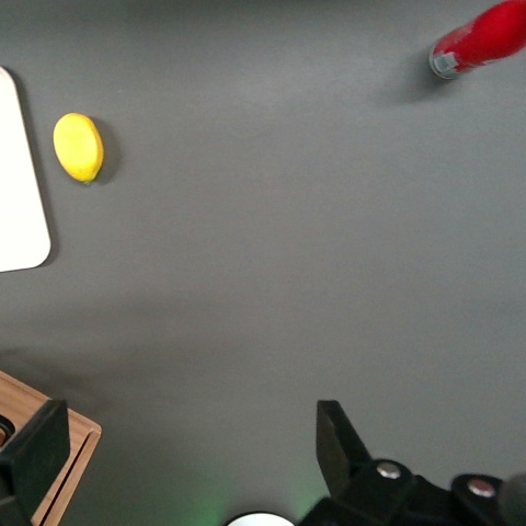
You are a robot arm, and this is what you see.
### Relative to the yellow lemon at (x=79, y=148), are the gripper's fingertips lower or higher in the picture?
lower

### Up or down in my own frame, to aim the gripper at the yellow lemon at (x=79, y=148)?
up

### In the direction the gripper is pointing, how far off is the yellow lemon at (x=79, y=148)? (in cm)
about 38.7 centimetres

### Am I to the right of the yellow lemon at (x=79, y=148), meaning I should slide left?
yep

